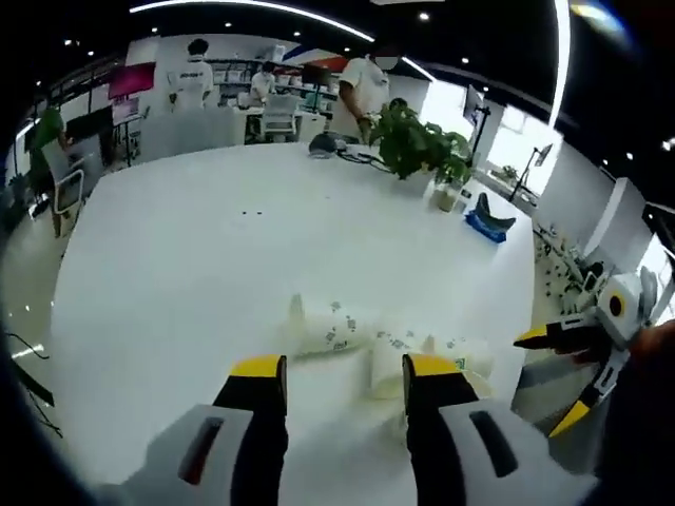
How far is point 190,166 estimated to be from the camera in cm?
59.1

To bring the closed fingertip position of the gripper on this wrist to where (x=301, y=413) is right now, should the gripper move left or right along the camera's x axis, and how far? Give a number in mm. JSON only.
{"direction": "left", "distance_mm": 42}

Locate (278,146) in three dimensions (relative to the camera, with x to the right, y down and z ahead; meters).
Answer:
(-0.296, -0.492, 0.919)

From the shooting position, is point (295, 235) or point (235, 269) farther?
point (295, 235)

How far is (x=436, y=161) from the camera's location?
26.36 inches

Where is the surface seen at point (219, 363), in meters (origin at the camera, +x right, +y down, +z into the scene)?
(-0.142, 0.128, 0.206)

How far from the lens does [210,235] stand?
365 mm

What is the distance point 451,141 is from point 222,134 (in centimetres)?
89.4

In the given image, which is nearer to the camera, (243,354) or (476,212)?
(243,354)

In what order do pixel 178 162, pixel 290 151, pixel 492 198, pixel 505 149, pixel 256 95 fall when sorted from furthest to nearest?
pixel 505 149 → pixel 256 95 → pixel 492 198 → pixel 290 151 → pixel 178 162

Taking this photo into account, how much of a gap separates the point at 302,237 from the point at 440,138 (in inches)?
22.18

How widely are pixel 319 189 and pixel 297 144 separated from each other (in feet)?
1.741

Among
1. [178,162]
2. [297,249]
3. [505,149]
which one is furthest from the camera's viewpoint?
[505,149]

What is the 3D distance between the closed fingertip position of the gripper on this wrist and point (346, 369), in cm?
15.0

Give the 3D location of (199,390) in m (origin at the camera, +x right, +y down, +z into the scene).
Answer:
(-0.157, 0.151, 0.171)

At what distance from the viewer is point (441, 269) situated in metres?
0.451

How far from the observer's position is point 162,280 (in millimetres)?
260

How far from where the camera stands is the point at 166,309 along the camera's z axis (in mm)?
229

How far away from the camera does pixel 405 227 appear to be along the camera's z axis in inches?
22.01

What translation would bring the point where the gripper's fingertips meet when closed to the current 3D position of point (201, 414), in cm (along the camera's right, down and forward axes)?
(-4.5, 0.4, -7.6)

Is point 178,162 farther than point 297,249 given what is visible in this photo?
Yes

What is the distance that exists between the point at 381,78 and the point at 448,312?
1.535 meters

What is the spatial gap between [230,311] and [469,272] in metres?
0.500

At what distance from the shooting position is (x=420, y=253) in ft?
1.569

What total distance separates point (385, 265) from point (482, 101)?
7.442ft

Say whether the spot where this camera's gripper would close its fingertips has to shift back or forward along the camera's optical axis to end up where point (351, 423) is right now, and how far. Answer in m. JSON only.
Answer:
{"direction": "forward", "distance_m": 0.066}

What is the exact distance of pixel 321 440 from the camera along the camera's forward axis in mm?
169
